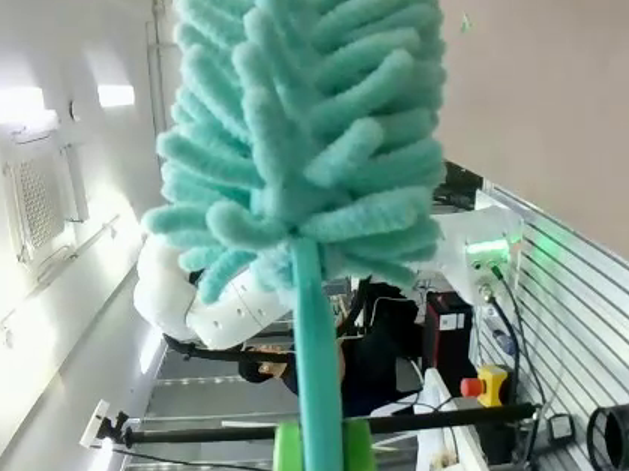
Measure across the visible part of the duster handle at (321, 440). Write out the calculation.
Actual span: about 1.0 cm
Edges: (302, 442), (343, 439)
Apparent span = sqrt((343 - 302)^2 + (442 - 439)^2) = 41 px
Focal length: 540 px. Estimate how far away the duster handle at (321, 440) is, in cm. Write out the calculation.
Depth = focal length * actual span / apparent span = 540 * 1.0 / 41 = 13.2 cm
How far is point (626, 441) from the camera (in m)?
0.489
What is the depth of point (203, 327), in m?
0.988
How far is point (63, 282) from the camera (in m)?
3.325
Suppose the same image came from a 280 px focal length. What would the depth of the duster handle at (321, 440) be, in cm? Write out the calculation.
Depth = focal length * actual span / apparent span = 280 * 1.0 / 41 = 6.8 cm
